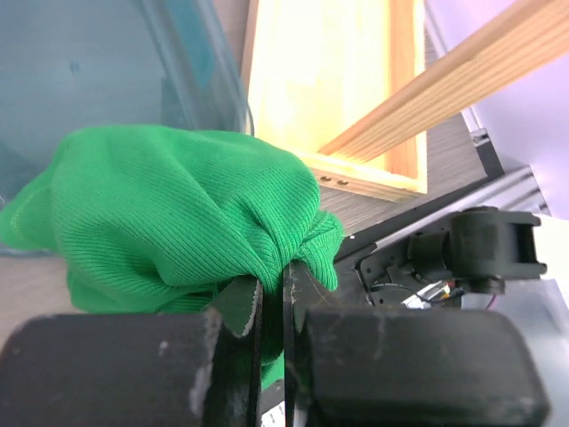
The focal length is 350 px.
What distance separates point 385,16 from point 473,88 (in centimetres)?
35.2

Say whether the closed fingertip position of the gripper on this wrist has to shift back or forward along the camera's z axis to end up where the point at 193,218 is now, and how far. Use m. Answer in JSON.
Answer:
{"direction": "back", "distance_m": 0.042}

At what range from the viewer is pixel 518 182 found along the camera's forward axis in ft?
1.913

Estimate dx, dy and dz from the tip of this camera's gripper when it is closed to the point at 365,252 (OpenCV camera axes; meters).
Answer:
(0.104, 0.028, 0.286)

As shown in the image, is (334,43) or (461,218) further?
(334,43)

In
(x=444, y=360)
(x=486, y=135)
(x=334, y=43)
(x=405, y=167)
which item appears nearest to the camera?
(x=444, y=360)

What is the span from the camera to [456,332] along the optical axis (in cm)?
3.3

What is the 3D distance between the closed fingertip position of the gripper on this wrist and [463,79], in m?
0.189

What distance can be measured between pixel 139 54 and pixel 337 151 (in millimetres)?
237

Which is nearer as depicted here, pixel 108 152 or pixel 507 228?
pixel 108 152

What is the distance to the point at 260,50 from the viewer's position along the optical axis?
0.374 m

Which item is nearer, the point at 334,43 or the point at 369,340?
the point at 369,340

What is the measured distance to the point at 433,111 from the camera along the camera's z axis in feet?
0.910

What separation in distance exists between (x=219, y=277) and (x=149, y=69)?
341mm

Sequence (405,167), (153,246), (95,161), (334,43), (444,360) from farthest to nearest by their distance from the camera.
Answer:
(334,43) → (405,167) → (95,161) → (153,246) → (444,360)

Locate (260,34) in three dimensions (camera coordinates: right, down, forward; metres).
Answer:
(-0.027, -0.197, 0.378)

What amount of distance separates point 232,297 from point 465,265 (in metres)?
0.313

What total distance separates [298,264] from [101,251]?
6.6cm

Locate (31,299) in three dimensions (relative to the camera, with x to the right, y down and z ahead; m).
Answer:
(-0.214, 0.071, 0.292)

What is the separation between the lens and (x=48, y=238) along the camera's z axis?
0.130 metres

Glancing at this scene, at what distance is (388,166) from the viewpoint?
46.6cm

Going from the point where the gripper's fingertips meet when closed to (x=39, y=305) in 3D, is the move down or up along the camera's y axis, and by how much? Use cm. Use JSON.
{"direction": "down", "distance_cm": 5.8}

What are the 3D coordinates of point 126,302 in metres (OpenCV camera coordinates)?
(-0.057, 0.031, 0.125)

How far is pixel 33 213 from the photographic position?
13.0 centimetres

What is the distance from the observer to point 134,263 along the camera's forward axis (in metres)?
0.117

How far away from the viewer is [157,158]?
4.73 inches

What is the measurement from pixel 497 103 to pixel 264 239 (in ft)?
2.123
